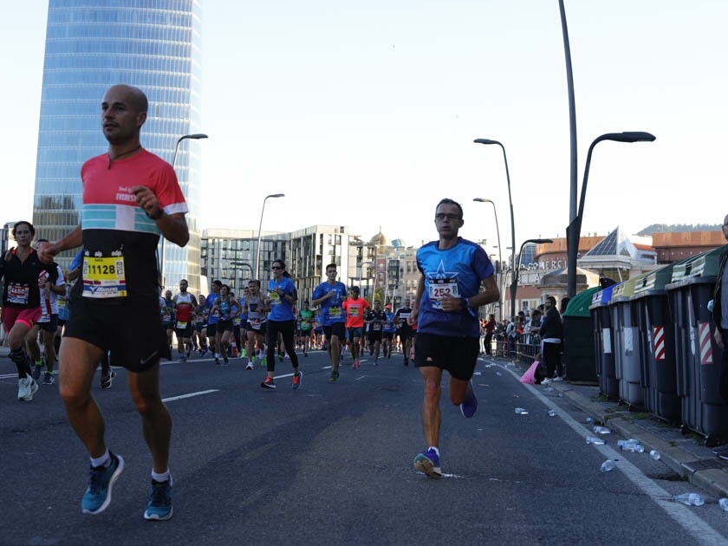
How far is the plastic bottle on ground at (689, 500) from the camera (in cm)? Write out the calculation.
Endpoints: (673, 498), (705, 500)
True size ≈ 18.6 cm
Size in the image = sqrt((705 - 673)^2 + (500 - 498)^2) = 32 px
Focal length ≈ 1030 px
Depth = focal length * true size / size in the image = 1030 * 18.6 / 32 = 598.7 cm
